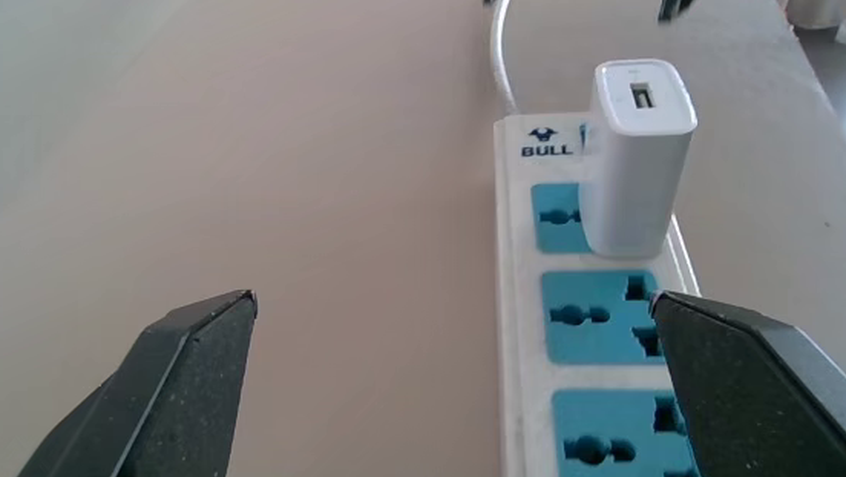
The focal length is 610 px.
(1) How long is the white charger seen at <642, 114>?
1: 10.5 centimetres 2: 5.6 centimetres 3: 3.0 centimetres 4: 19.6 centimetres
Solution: 2
